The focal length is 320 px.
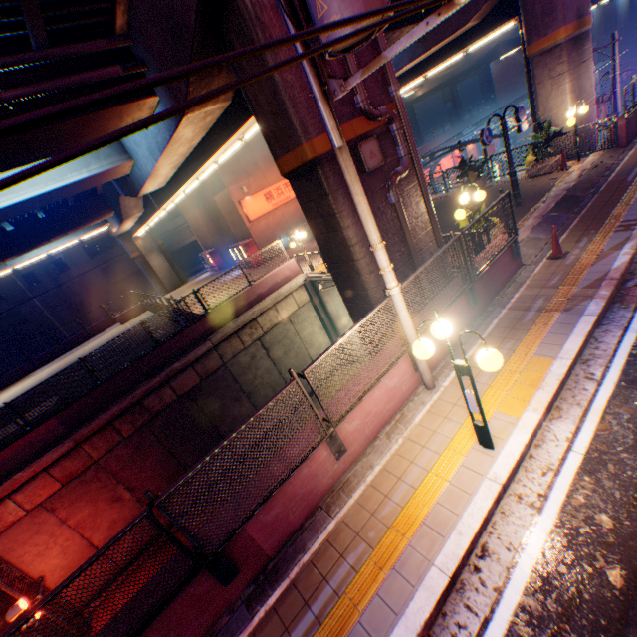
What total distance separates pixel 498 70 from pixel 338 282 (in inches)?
2325

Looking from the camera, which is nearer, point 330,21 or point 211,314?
point 330,21

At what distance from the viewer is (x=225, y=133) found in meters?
9.63

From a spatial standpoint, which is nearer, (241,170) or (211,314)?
(211,314)

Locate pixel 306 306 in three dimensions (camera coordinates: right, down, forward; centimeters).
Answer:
(-68, -68, 1744)

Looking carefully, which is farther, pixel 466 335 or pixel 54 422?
pixel 54 422

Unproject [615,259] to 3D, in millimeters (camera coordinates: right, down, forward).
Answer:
(6872, -1370, 7367)

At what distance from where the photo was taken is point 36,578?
38.1ft

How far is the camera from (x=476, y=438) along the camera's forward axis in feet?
16.7

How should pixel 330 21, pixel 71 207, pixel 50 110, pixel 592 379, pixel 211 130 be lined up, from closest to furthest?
pixel 50 110, pixel 330 21, pixel 592 379, pixel 211 130, pixel 71 207

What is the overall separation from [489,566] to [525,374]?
319 cm

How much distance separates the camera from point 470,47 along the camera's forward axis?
15945mm

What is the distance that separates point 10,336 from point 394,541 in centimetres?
4599

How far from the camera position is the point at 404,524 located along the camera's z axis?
4457 millimetres

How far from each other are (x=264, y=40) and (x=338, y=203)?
10.1 feet

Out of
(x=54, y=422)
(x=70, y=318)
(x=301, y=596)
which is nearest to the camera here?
(x=301, y=596)

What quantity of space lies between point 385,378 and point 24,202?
44.7ft

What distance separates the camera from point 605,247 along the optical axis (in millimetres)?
7922

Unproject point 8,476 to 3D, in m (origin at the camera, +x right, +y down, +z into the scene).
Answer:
(-10.78, 5.48, 11.07)

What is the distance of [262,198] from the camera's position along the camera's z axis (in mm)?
23812

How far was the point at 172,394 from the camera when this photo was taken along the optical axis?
13.8m

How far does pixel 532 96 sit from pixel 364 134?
42.2 feet

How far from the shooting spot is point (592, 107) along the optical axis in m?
14.9
